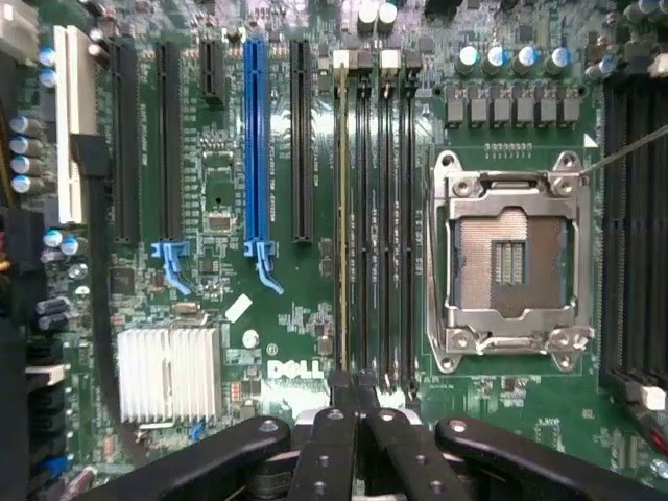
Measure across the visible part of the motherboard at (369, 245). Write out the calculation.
Real size ~ 26.1 cm
Edges: (44, 245), (604, 245)
Size in the image = 604 - 44 = 560 px
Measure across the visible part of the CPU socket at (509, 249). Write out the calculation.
Real size ~ 8.4 cm
Edges: (509, 173), (510, 354)
Size in the image = sqrt((510 - 509)**2 + (354 - 173)**2) = 181 px
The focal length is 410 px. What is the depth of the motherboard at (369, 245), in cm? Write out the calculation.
Distance from the camera = focal length * real size / size in the image = 410 * 26.1 / 560 = 19.1 cm
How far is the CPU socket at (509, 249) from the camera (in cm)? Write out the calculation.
Distance from the camera = focal length * real size / size in the image = 410 * 8.4 / 181 = 19.0 cm
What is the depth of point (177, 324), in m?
0.196
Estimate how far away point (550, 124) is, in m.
0.189
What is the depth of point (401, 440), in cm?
9.4
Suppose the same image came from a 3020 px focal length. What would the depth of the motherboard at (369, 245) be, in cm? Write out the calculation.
Distance from the camera = focal length * real size / size in the image = 3020 * 26.1 / 560 = 140.8 cm
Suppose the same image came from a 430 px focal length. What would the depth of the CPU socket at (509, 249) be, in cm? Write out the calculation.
Distance from the camera = focal length * real size / size in the image = 430 * 8.4 / 181 = 20.0 cm
